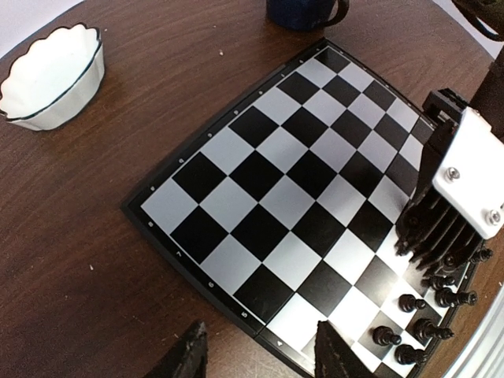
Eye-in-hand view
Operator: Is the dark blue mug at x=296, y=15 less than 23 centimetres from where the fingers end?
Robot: no
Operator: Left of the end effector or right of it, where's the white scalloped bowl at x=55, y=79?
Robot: I'd say left.
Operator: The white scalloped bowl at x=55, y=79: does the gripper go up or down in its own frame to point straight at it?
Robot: Move up.
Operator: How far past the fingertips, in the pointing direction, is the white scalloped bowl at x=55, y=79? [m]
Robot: That'd be 0.205 metres.
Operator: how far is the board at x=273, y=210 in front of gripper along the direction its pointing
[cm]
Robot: Roughly 11.3 centimetres ahead of the tips.
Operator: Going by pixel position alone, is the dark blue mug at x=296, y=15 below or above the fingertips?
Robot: The dark blue mug at x=296, y=15 appears above the fingertips in the image.
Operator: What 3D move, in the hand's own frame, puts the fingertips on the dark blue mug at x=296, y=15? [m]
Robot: It's 0.040 metres to the right, 0.173 metres up and 0.261 metres forward.
